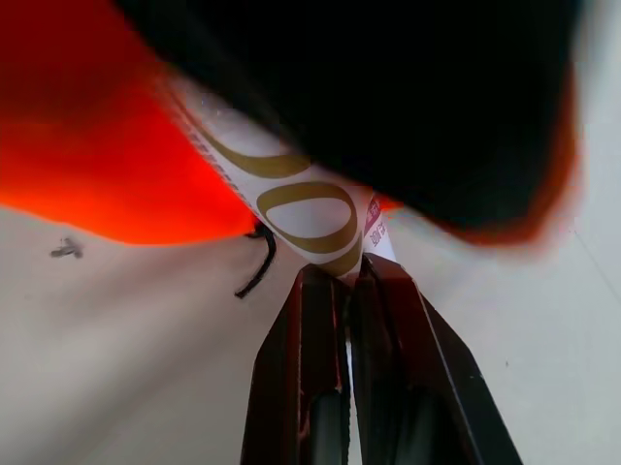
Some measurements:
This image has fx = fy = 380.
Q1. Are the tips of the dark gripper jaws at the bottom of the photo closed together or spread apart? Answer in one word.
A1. Closed

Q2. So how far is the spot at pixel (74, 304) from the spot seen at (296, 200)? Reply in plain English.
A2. I get 8.6 centimetres.

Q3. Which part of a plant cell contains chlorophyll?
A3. The chloroplasts

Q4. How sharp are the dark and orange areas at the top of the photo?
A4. They are blurry and out of focus, especially along their edges.

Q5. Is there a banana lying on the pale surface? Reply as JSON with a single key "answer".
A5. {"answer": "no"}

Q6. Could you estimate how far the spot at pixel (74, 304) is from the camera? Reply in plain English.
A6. About 11.1 centimetres from the camera.

